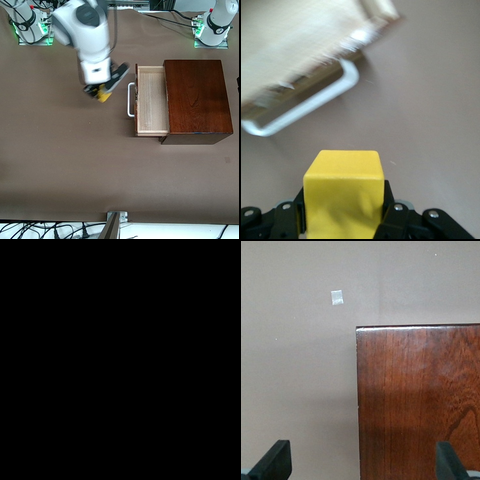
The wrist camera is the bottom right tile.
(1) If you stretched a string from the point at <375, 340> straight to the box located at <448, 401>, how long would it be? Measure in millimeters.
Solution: about 132mm
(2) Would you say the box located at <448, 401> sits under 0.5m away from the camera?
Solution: yes
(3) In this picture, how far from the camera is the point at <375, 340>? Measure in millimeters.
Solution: about 342mm
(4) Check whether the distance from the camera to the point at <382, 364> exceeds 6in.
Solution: yes
